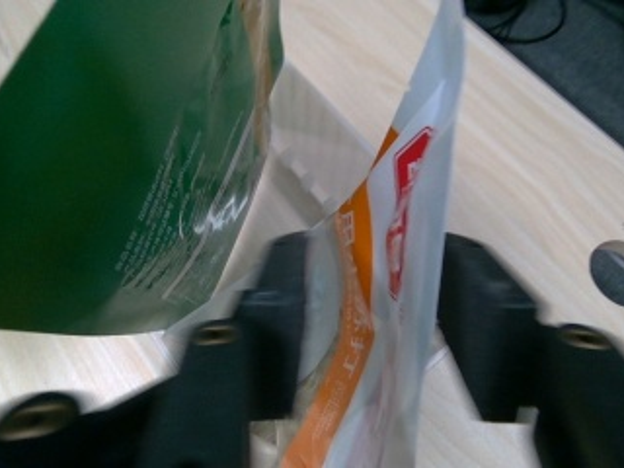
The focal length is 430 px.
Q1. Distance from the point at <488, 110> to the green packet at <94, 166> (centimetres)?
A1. 33.3 cm

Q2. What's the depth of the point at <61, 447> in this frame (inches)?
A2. 2.2 in

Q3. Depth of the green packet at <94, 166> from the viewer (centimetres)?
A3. 8.2 cm

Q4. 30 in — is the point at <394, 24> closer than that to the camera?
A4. yep

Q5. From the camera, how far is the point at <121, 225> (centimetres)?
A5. 8.3 cm

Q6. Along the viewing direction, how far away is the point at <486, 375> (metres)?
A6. 0.074 m

